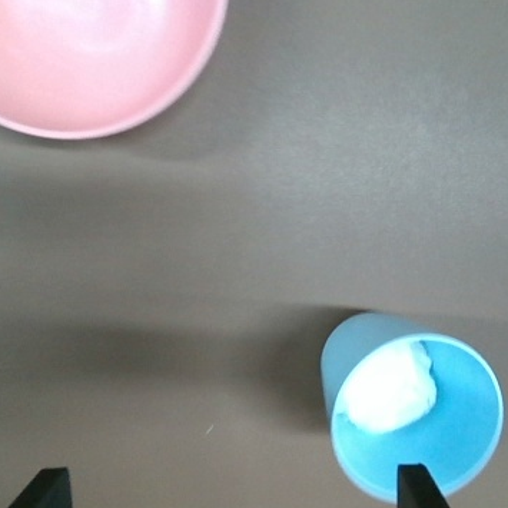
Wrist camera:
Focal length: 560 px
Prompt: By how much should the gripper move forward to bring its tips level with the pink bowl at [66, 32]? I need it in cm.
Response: 12 centimeters

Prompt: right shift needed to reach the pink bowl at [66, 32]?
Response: no

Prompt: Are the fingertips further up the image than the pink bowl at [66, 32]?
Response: no

